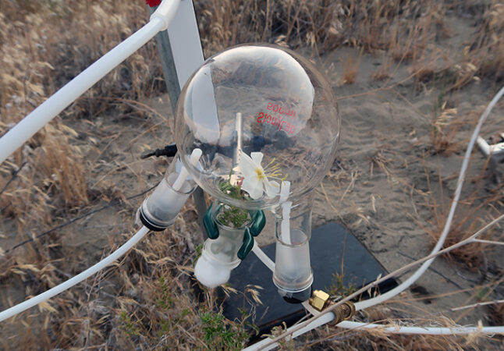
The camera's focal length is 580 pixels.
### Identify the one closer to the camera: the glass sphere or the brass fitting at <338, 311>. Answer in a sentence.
Looking at the glass sphere and the brass fitting at <338, 311>, what sits nearer the lens is the glass sphere.

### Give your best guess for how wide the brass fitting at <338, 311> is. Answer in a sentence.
Width-wise, the brass fitting at <338, 311> comes in at 0.016 m.

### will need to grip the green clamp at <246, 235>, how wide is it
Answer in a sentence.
To grasp the green clamp at <246, 235>, the gripper must open about 0.038 m.

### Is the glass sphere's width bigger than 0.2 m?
nope

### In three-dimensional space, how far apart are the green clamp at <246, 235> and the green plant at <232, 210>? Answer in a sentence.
The real-world distance between the green clamp at <246, 235> and the green plant at <232, 210> is approximately 0.019 m.

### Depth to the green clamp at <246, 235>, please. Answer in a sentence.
From where the picture was taken, the green clamp at <246, 235> is about 0.397 m away.

